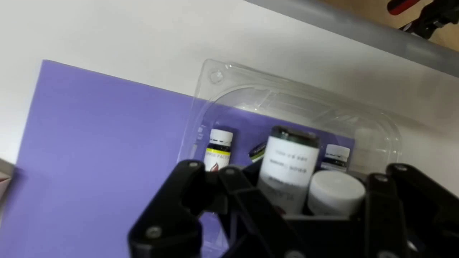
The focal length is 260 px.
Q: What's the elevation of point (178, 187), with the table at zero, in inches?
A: It's 6.5 in up.
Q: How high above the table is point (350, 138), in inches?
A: It's 0.0 in up.
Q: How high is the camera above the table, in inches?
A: The camera is at 10.8 in.
